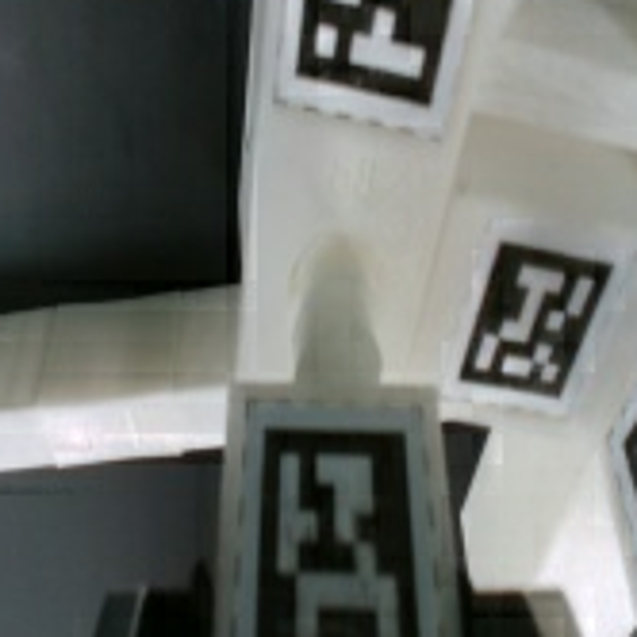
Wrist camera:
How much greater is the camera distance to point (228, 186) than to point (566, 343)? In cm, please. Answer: 11 centimetres
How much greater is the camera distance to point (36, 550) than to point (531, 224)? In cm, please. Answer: 22 centimetres
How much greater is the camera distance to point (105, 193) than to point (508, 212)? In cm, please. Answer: 12 centimetres
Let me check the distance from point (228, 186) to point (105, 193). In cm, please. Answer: 5 centimetres
